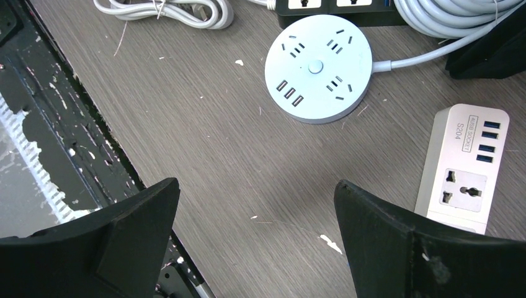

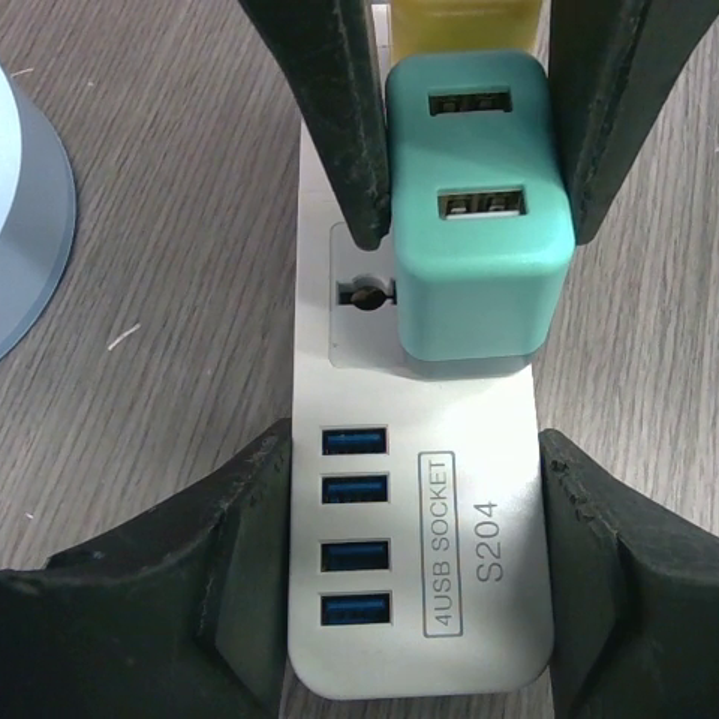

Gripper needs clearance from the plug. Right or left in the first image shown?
left
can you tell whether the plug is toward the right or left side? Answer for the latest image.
right
